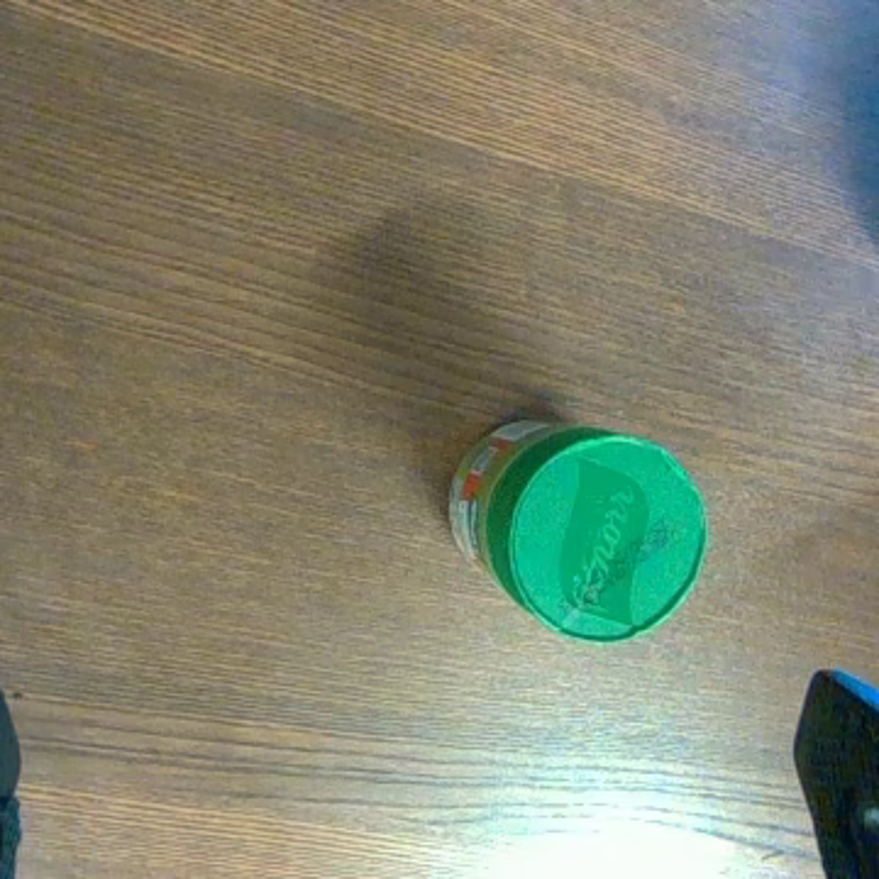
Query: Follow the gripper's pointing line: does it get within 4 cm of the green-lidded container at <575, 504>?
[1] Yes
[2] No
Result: 2
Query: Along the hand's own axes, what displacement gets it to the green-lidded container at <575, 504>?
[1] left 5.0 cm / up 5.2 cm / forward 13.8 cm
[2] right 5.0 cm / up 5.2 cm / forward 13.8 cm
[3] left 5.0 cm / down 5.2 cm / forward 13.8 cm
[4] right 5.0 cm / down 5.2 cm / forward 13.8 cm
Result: 4
